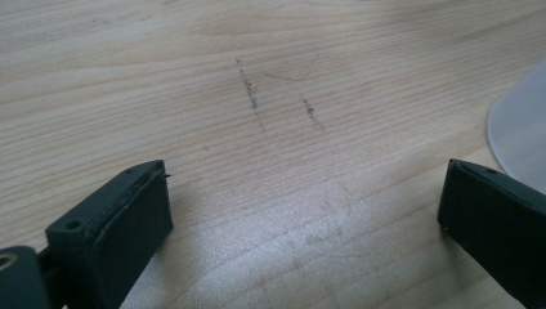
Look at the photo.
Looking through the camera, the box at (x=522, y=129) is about 11.3 centimetres away.
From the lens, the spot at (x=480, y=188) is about 7.0 centimetres away.
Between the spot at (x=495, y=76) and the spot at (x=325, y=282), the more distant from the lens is the spot at (x=495, y=76).
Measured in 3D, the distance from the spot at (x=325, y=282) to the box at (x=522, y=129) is 10.2 centimetres.
